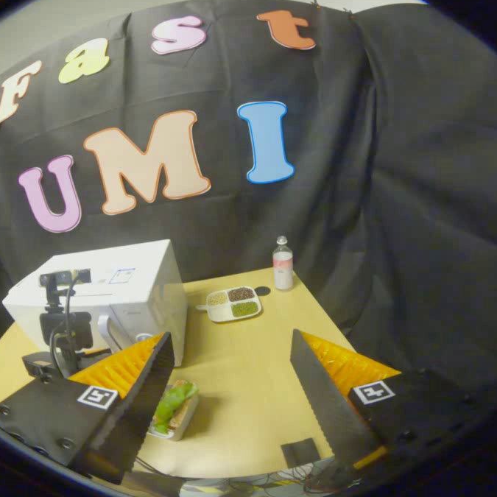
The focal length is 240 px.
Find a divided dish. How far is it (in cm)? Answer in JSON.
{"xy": [233, 304], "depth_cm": 68.2}
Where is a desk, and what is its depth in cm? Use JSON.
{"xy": [251, 379], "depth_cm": 42.7}
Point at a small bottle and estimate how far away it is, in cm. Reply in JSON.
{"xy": [282, 264], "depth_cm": 68.9}
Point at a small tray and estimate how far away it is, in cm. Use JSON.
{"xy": [175, 409], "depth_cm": 28.0}
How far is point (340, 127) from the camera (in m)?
0.648
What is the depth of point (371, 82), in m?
0.561
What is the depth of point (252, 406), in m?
0.354
